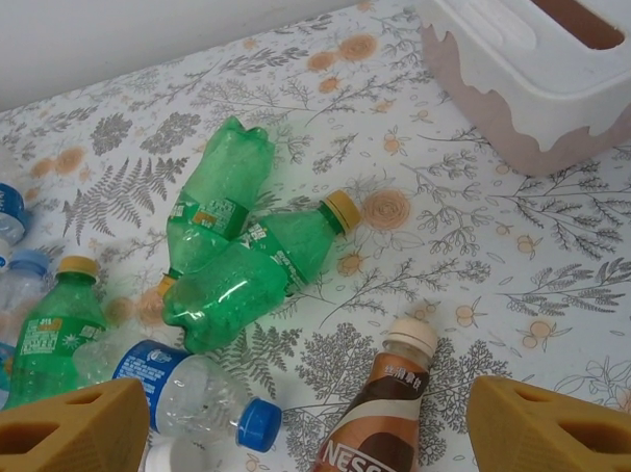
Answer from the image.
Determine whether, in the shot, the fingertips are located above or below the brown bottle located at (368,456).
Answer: Above.
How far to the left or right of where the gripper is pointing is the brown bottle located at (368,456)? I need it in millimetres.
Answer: Right 33 mm.
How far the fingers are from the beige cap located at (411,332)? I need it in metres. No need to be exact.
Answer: 0.18 m.
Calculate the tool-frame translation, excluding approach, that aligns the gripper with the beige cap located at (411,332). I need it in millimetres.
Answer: Right 67 mm, down 91 mm.
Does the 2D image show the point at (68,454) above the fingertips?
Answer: No.
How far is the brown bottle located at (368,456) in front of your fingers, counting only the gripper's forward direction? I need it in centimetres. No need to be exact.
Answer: 8 cm.
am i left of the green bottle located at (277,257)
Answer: No.
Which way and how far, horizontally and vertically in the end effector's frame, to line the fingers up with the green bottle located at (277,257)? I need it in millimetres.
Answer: Left 20 mm, down 59 mm.
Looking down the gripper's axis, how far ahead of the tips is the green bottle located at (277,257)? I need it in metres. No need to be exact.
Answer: 0.18 m.
